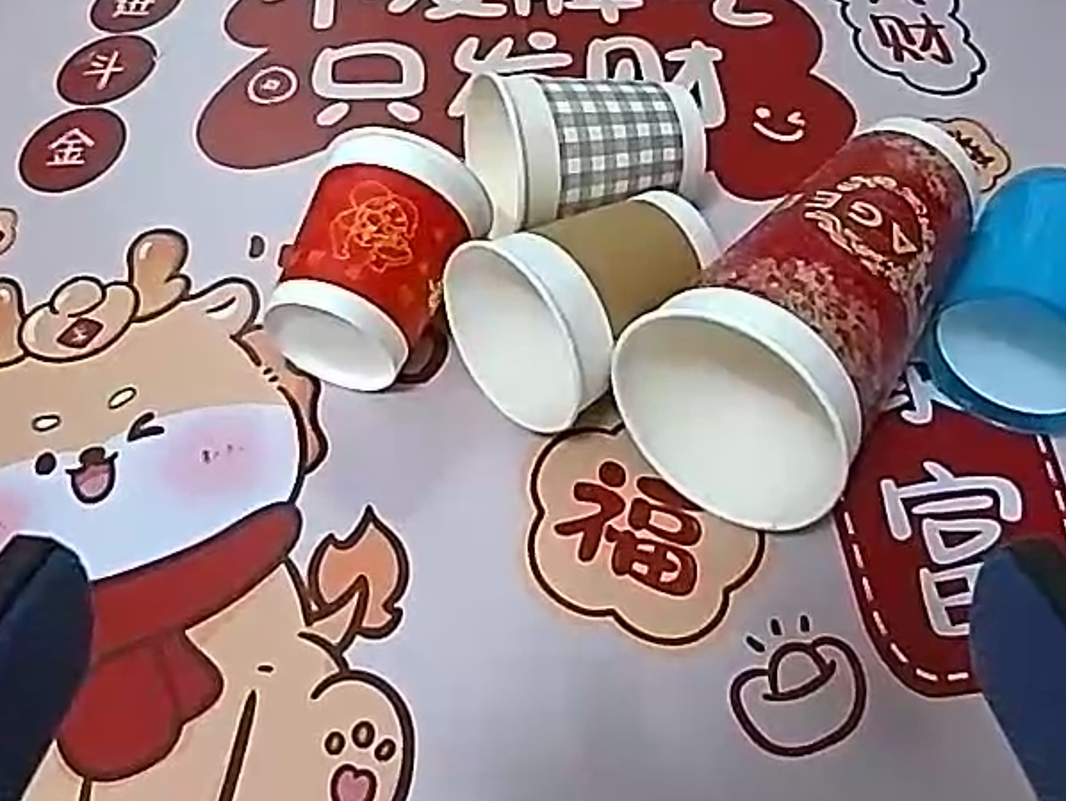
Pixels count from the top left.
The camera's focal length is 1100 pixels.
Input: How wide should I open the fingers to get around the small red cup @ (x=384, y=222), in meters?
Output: 0.056 meters
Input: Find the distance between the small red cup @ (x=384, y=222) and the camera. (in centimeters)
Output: 39.2 centimeters
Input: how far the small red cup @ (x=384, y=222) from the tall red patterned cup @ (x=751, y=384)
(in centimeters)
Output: 14.2 centimeters
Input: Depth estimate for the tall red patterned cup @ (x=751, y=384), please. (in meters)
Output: 0.343 meters
